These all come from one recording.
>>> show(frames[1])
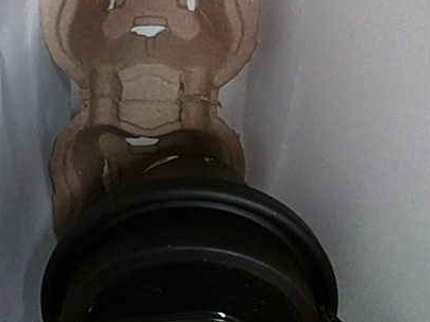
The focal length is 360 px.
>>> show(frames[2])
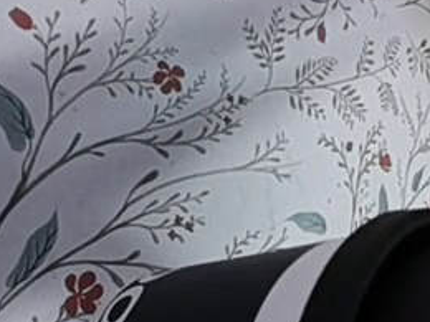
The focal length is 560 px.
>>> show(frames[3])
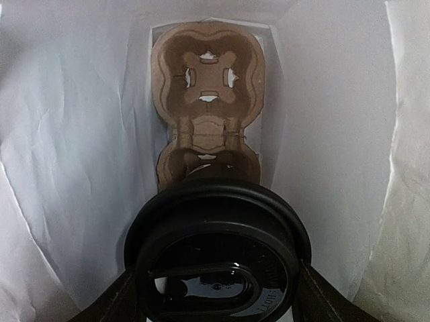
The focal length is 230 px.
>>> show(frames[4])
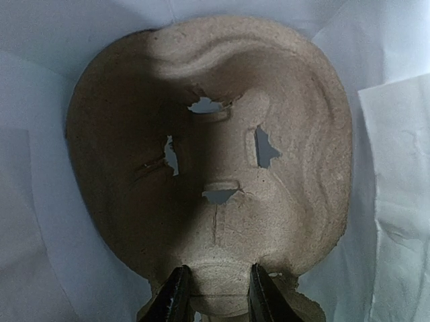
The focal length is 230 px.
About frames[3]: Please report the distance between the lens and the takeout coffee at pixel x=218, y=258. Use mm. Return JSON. {"answer_mm": 79}
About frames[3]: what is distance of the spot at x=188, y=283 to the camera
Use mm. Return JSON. {"answer_mm": 82}
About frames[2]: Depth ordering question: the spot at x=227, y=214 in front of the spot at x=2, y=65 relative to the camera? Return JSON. {"answer": false}
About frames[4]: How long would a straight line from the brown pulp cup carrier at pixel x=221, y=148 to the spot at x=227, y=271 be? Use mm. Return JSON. {"answer_mm": 56}
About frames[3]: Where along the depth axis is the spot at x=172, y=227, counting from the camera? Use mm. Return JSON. {"answer_mm": 76}
